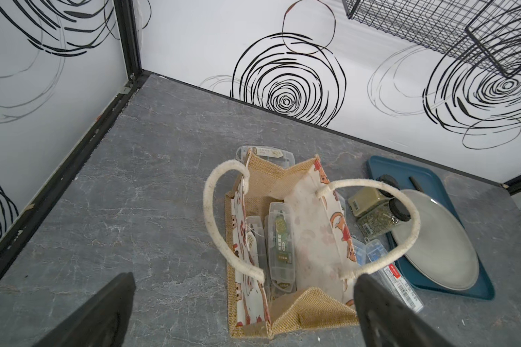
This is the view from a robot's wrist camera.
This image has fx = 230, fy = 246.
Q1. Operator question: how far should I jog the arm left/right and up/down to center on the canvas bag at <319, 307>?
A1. right: 9.0 cm; down: 18.8 cm

